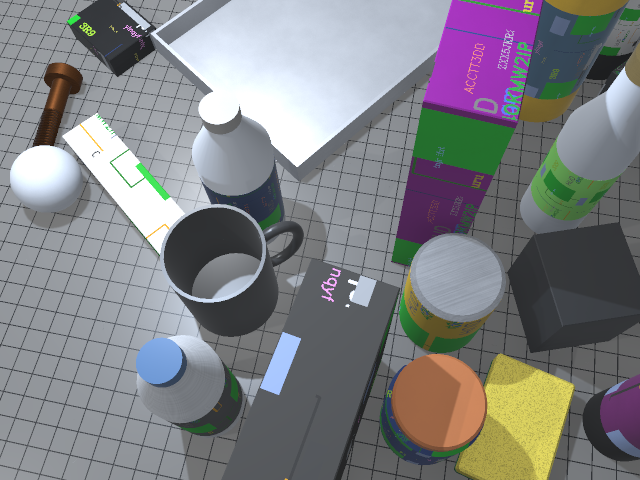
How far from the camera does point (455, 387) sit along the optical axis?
1.423ft

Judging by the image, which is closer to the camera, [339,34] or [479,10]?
[479,10]

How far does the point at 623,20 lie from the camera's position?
59.6 centimetres

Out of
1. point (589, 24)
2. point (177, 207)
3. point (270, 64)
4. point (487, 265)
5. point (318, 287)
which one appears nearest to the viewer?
point (318, 287)

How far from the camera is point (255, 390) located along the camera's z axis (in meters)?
0.553

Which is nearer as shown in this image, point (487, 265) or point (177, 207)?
point (487, 265)

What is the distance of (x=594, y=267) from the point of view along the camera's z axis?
0.495 m

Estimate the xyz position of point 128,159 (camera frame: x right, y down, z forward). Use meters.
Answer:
(-0.191, -0.080, 0.612)

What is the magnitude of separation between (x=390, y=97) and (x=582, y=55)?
19.2cm

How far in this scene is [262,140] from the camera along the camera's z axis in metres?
0.490

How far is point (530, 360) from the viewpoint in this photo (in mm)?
556

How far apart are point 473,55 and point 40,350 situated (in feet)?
1.516

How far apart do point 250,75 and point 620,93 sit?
398 millimetres

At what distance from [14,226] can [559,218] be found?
1.764 ft

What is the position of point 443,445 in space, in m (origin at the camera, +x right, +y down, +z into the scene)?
(0.084, 0.140, 0.419)

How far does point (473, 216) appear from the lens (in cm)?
46.8

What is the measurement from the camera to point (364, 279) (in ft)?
1.242

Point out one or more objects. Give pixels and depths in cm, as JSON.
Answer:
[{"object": "box", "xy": [114, 34], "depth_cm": 68.8}]
